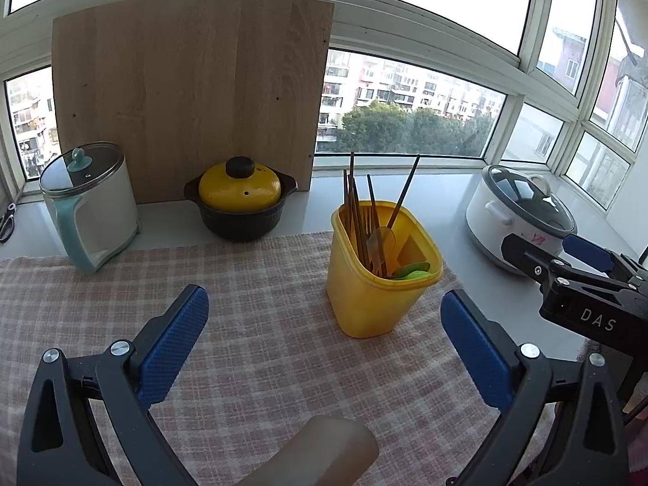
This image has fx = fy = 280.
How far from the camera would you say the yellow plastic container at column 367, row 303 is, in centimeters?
roughly 30.2 centimeters
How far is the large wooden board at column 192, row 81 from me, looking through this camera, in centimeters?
roughly 43.0 centimeters
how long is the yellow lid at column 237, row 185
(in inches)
roughly 5.6 inches
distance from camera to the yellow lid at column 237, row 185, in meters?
roughly 0.441 meters
